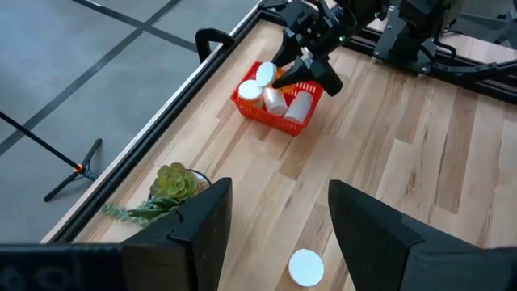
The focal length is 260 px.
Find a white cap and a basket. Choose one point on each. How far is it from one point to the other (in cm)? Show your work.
White cap: pixel (305, 262), depth ≈ 34.2 cm
Basket: pixel (254, 112), depth ≈ 50.1 cm
Difference across the image ≈ 22.9 cm
Depth difference = 50.1 - 34.2 = 15.9 cm
Total distance = √(difference across the image² + depth difference²) = √(22.9² + 15.9²) = 27.9 cm
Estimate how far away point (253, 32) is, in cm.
66.4
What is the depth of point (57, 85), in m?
1.704
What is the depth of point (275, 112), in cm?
49.8
